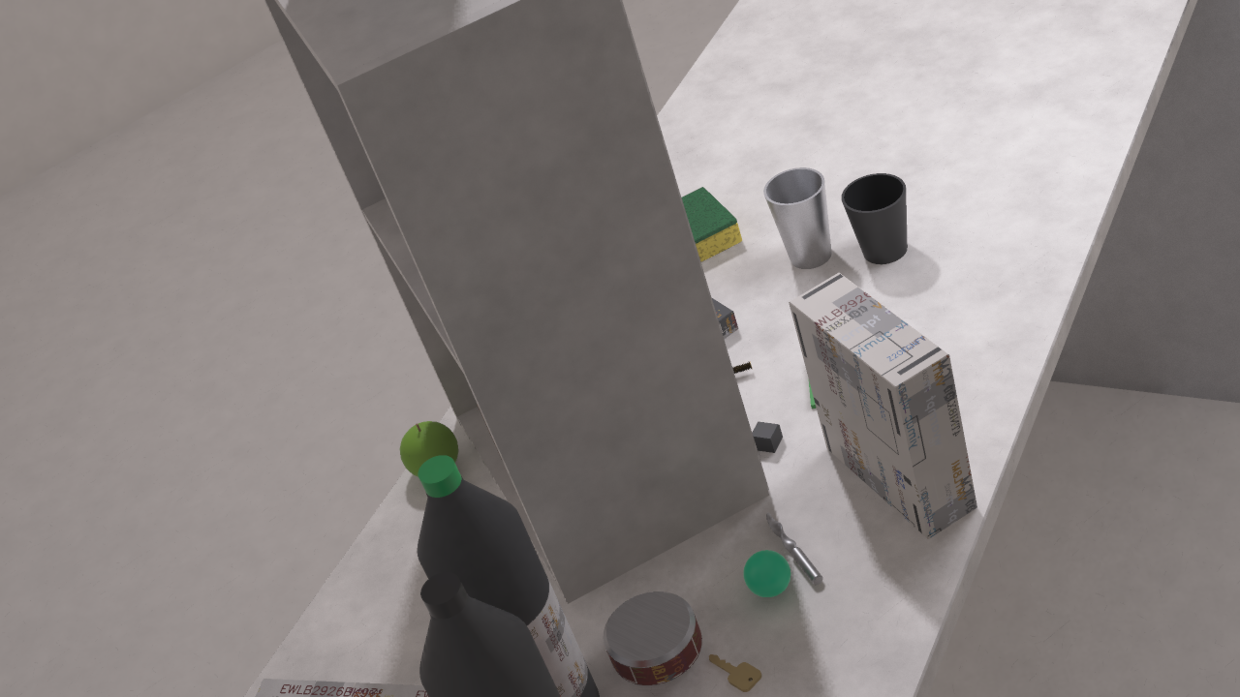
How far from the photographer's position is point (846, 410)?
4.860 ft

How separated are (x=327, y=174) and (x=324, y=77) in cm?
272.1

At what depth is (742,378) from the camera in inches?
66.85

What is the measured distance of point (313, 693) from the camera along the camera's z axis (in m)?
1.472

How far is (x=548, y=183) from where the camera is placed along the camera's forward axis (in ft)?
4.182

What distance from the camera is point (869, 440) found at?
1.468 m

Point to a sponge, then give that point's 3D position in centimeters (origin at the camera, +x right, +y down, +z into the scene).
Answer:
(710, 224), at (10.5, -14.4, 186.2)

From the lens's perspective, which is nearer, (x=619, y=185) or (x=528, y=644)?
(x=528, y=644)

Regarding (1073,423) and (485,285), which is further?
(1073,423)

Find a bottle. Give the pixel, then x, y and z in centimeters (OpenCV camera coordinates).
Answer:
[497,566], at (-9.6, 17.1, 126.0)

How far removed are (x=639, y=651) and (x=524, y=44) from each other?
1.786 ft

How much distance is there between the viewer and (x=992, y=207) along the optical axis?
1.801 metres

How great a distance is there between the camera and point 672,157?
2051 millimetres

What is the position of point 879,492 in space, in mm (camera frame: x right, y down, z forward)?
(245, 136, 1517)

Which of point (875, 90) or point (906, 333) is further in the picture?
point (875, 90)

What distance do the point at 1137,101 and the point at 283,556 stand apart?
6.202 feet

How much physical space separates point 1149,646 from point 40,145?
3.403m

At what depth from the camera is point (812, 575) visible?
1.457m

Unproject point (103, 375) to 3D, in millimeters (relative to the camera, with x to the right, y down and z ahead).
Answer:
(-1204, 62, 3744)
